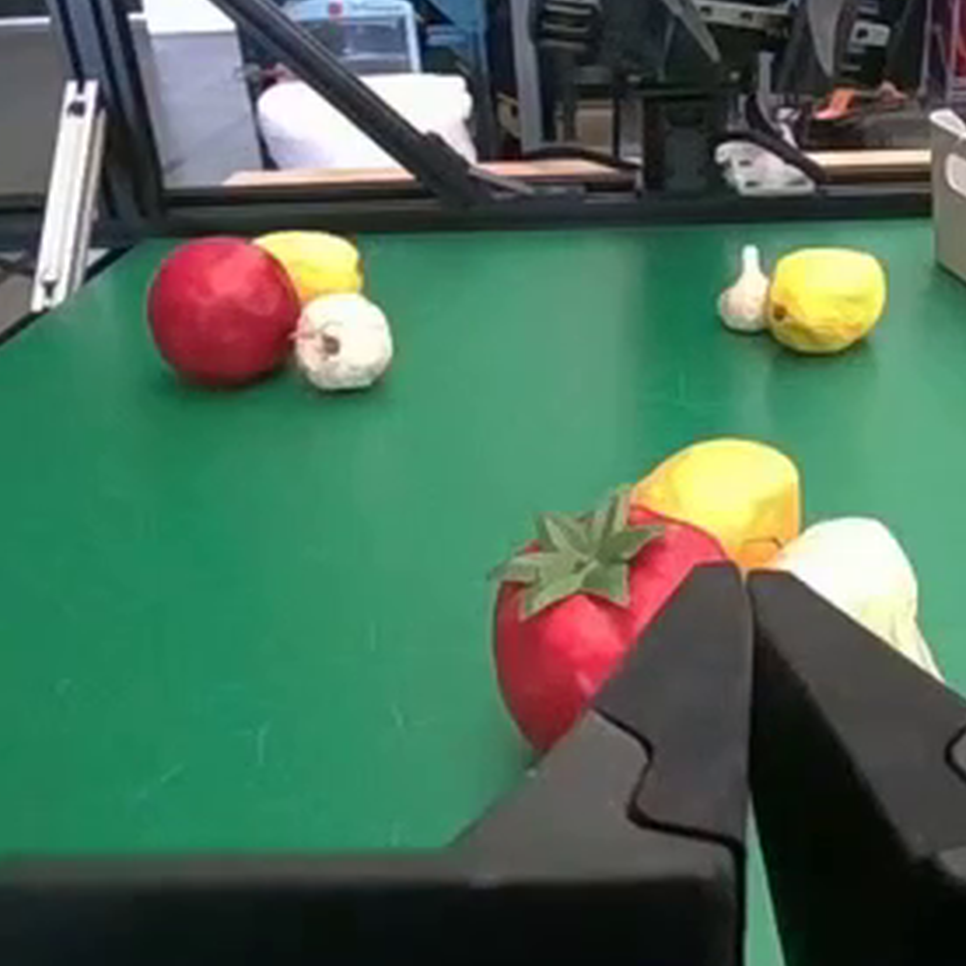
Is the lemon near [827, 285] more than 4 inches in width? Yes or no?
no
What horizontal direction, left or right, takes the garlic bulb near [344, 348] to the lemon in this picture?
right
Do you think the garlic bulb is too wide for the gripper fingers if they open to 2.8 inches? Yes or no?
no
